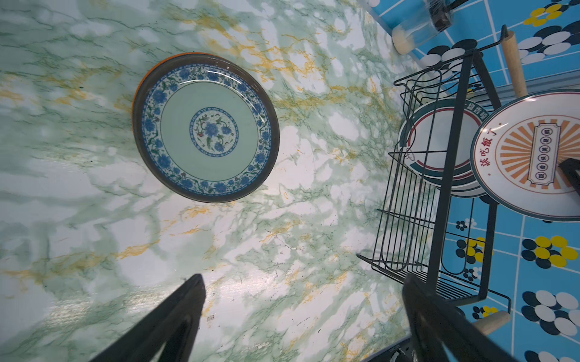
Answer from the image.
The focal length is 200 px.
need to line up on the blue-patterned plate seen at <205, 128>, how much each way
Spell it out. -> Left by eleven centimetres, then up by two centimetres
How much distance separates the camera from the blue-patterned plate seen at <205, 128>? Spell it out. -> Twenty-three centimetres
